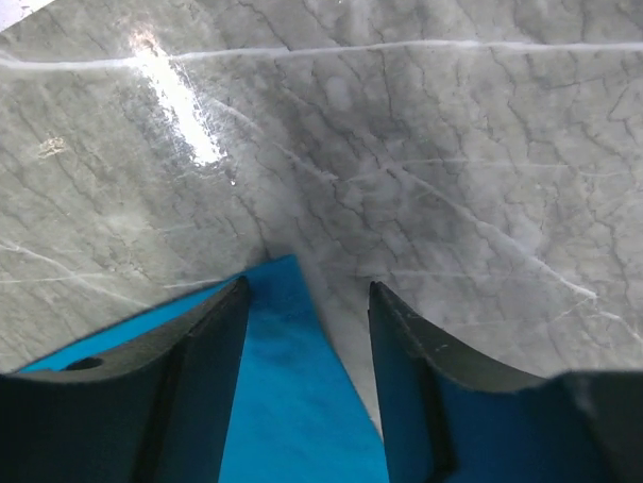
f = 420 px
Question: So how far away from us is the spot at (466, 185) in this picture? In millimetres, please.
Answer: 135 mm.

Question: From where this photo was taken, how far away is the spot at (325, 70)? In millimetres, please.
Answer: 121 mm.

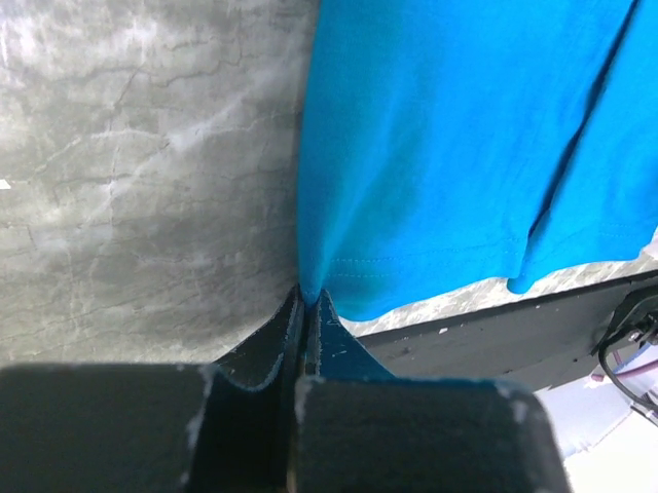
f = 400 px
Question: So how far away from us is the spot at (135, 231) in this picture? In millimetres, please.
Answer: 109 mm.

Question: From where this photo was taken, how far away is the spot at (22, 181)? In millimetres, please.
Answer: 90 mm.

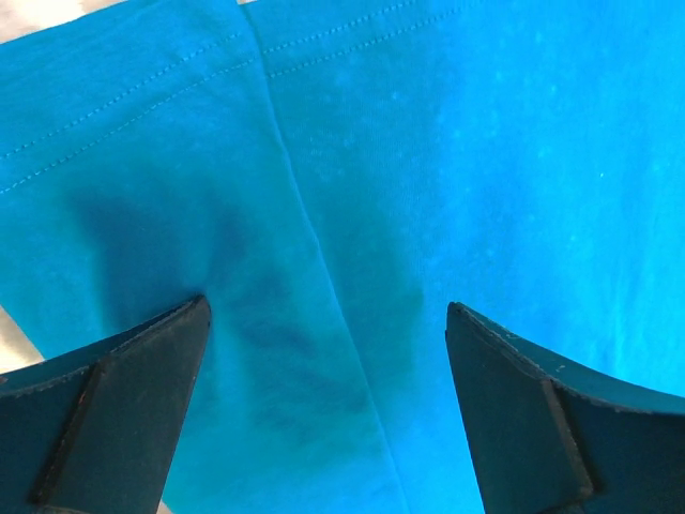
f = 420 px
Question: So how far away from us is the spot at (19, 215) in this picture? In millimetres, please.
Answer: 123 mm.

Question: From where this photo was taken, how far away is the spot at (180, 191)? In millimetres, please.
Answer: 131 mm.

